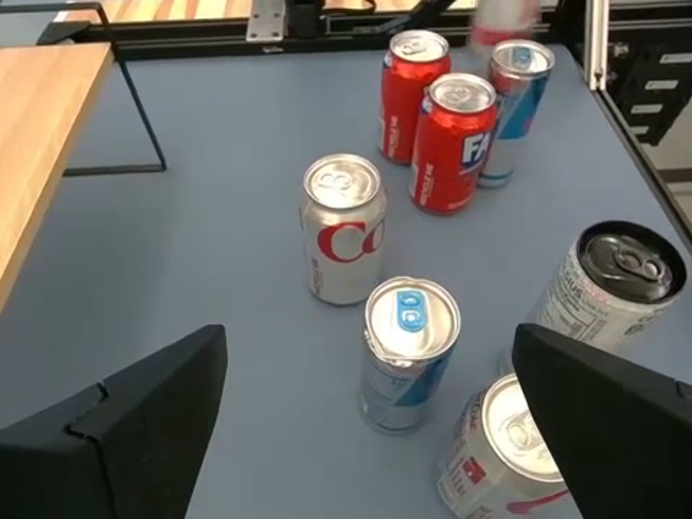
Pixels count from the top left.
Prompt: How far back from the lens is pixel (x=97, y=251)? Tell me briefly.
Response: In camera coordinates, pixel (x=97, y=251) has a depth of 45.4 centimetres.

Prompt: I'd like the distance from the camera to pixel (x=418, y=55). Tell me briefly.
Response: The depth of pixel (x=418, y=55) is 44.3 centimetres.

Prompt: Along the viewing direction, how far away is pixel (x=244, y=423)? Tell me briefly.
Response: Seen from the camera, pixel (x=244, y=423) lies at a depth of 35.3 centimetres.

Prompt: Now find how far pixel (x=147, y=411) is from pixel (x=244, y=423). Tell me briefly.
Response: Taking depth into account, pixel (x=244, y=423) and pixel (x=147, y=411) are 30.6 centimetres apart.

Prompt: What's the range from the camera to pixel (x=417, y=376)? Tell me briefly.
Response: From the viewpoint of this photo, pixel (x=417, y=376) is 26.5 centimetres away.

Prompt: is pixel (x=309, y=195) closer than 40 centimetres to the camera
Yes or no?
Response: yes

